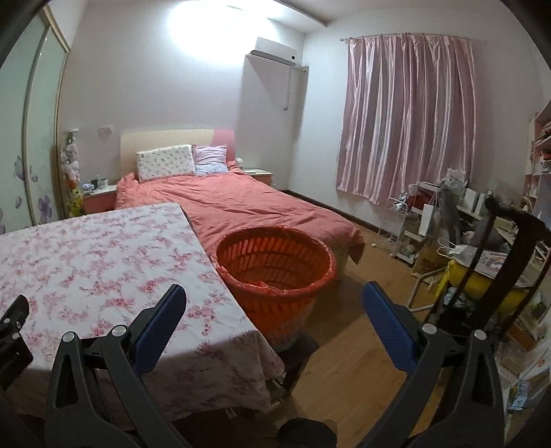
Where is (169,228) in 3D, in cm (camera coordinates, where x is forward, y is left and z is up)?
(50.5, 27.3, -0.9)

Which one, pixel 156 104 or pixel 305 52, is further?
pixel 305 52

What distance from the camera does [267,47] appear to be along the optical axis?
2266 mm

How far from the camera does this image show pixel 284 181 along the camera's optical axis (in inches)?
140.11

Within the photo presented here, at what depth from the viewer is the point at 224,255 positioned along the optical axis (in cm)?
49.2

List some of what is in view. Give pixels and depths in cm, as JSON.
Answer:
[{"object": "cluttered rack", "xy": [403, 227], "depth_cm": 187.6}, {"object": "bed", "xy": [248, 206], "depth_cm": 149.2}, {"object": "orange basket", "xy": [275, 262], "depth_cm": 61.6}]

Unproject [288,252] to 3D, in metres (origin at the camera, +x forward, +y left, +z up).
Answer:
(0.599, -0.038, -0.077)

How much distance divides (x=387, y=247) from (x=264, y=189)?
1459 mm

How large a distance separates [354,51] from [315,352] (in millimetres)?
3295

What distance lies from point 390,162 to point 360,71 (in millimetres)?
1296

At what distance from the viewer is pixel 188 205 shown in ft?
4.738

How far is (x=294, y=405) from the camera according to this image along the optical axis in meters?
0.670

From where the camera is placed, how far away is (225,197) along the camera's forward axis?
167.5cm

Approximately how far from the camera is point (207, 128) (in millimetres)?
2443

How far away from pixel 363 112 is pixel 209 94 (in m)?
1.967

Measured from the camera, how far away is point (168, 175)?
6.747ft

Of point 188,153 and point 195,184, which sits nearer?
point 195,184

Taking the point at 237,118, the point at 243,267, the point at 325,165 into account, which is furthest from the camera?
the point at 325,165
